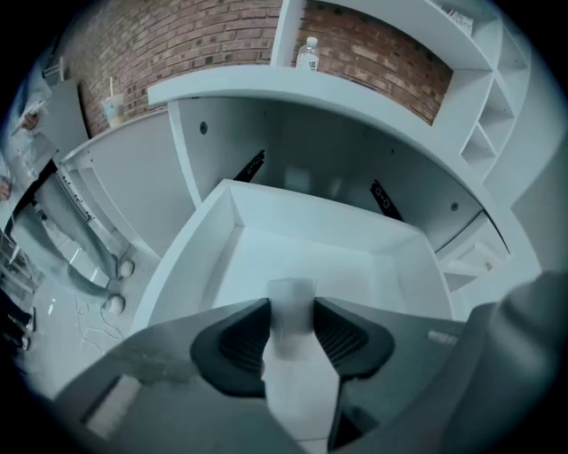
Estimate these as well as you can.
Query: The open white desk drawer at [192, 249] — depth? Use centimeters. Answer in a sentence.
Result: It's about 11 cm away.
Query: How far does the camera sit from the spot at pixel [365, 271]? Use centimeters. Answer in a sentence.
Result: The depth is 18 cm.
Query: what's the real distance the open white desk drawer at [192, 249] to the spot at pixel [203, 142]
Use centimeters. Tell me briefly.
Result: Approximately 12 cm.
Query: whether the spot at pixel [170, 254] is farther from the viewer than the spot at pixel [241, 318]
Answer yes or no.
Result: Yes
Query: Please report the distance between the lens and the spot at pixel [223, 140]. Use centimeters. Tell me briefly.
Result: Somewhere near 15 cm.
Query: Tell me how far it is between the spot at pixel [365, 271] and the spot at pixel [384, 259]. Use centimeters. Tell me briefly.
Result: Estimated: 5 cm.
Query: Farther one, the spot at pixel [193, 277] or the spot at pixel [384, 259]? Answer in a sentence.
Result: I think the spot at pixel [384, 259].
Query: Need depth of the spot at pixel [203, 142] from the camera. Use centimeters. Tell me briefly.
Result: Looks like 12 cm.
